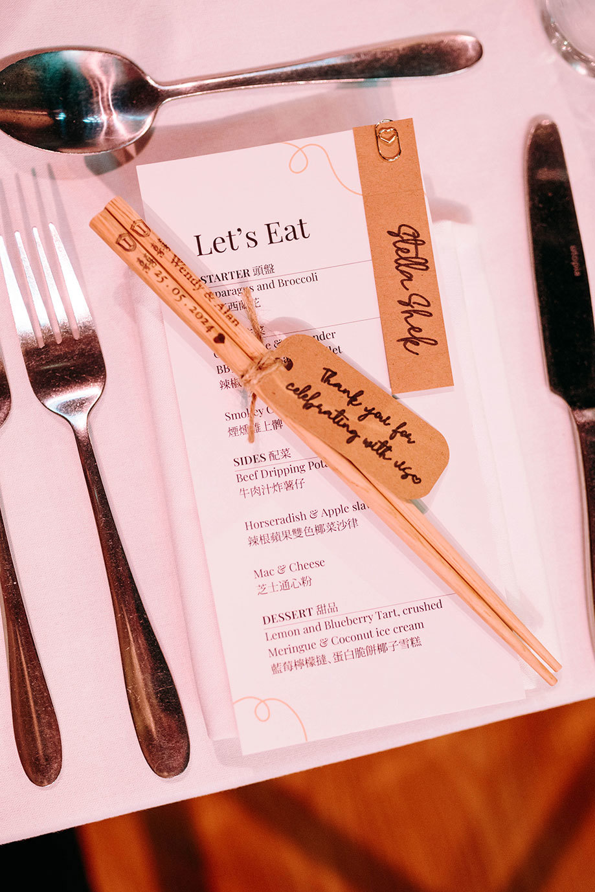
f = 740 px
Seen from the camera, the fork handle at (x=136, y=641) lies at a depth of 26.3 cm.
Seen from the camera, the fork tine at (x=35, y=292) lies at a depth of 26.7 cm.
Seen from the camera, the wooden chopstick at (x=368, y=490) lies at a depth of 24.2 cm.
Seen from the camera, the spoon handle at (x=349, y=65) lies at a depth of 27.6 cm.
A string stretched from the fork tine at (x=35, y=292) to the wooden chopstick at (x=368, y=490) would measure 14.1 cm.
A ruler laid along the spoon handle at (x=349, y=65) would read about 12.0 cm.
